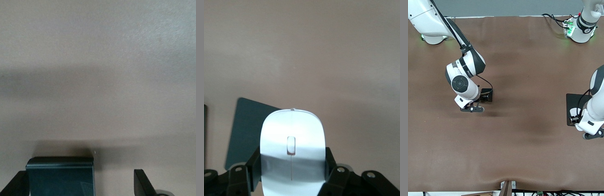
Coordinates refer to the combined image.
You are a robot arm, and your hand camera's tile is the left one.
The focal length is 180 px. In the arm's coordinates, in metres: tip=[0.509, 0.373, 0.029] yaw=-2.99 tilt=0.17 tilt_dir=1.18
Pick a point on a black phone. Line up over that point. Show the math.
Black phone: at (62, 186)
Spot straight below the gripper: (84, 159)
Error right in the picture ~ -0.025 m
Error up in the picture ~ -0.029 m
Picture right, in the arm's axes = (cos(yaw), sin(yaw)) = (cos(-2.99), sin(-2.99)) = (-0.989, -0.151)
Picture up, in the arm's axes = (-sin(yaw), cos(yaw)) = (0.151, -0.989)
Move = error right * picture right + error up * picture up = -0.025 * (-0.989, -0.151) + (-0.029) * (0.151, -0.989) = (0.020, 0.032) m
Target = tip + move = (0.509, 0.373) + (0.020, 0.032) = (0.529, 0.405) m
Length of the move = sqrt(0.020**2 + 0.032**2) = 0.038 m
Lined up already (within 0.02 m)? 0.038 >= 0.02, so no
